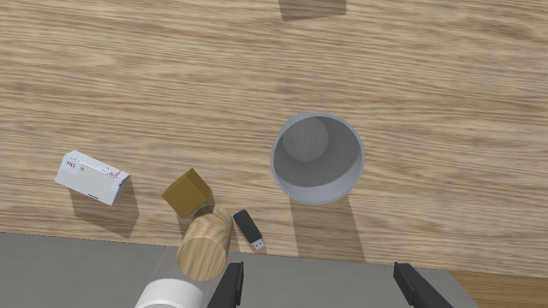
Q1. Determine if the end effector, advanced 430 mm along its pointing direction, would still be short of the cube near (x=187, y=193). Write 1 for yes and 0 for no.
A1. 0

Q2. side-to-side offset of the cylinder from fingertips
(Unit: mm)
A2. 83 mm to the left

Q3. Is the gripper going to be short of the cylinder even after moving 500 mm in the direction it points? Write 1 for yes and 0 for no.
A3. 0

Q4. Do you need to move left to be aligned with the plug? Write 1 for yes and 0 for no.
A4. 1

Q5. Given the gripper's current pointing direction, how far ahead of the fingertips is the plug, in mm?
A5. Approx. 294 mm

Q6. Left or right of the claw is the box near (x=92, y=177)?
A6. Left

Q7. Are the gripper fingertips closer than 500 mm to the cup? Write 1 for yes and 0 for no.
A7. 1

